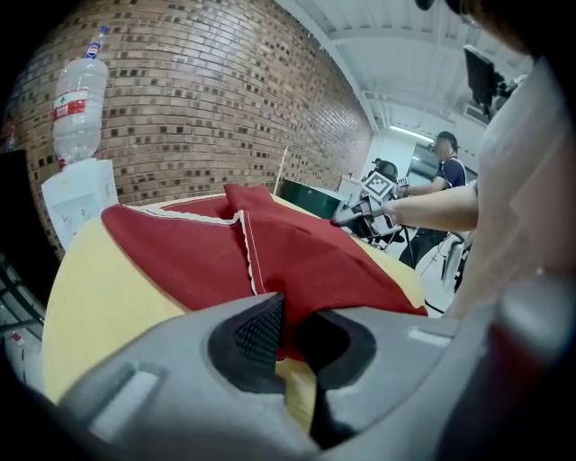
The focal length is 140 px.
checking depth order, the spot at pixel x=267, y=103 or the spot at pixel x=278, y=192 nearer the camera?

The spot at pixel x=267, y=103.

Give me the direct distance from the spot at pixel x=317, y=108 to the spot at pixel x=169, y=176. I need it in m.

1.798 m.

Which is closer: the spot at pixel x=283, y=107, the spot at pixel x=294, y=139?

The spot at pixel x=283, y=107.

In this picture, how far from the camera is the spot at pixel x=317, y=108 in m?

1.399 m.

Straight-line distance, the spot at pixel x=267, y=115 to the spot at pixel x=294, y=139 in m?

0.467 m.

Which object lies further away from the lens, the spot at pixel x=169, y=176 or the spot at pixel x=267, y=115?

The spot at pixel x=267, y=115.

